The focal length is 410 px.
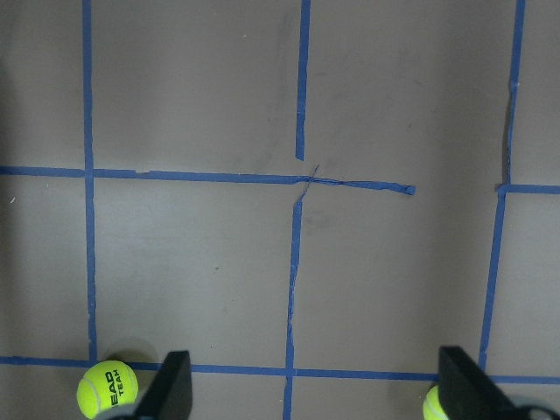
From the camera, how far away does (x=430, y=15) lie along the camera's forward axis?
1.476ft

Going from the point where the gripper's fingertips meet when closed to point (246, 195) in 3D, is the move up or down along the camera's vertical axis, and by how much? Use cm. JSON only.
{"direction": "up", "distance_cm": 7.7}

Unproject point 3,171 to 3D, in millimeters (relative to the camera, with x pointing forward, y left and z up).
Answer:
(474, 325, 47)

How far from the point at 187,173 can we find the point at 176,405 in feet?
1.219

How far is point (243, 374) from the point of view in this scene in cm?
50.7

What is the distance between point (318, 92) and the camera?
0.462 metres

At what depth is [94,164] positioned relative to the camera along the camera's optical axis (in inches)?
18.62

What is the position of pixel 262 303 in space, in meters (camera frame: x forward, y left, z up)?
(0.495, 0.023, -0.112)

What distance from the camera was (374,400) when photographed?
1.677 feet

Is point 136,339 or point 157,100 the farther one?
point 136,339

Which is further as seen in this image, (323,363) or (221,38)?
(323,363)

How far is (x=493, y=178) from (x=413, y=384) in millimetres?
270

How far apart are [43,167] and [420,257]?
457 mm

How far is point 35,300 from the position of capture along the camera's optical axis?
495 mm

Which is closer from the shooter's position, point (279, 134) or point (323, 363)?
point (279, 134)

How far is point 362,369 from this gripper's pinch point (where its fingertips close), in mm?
383

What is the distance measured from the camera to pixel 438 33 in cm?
45.2

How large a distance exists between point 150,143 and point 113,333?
0.780 ft

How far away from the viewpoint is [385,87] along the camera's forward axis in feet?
1.511

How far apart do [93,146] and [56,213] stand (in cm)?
9.3

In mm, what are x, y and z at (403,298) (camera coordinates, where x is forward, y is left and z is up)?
(494, -149, -106)

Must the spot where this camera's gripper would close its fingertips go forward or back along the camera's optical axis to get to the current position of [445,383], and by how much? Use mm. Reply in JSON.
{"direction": "back", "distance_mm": 21}

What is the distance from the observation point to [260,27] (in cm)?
45.2

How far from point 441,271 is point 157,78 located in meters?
0.402

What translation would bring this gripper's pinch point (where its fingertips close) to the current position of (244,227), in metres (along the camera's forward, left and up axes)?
(0.322, 0.056, 0.038)
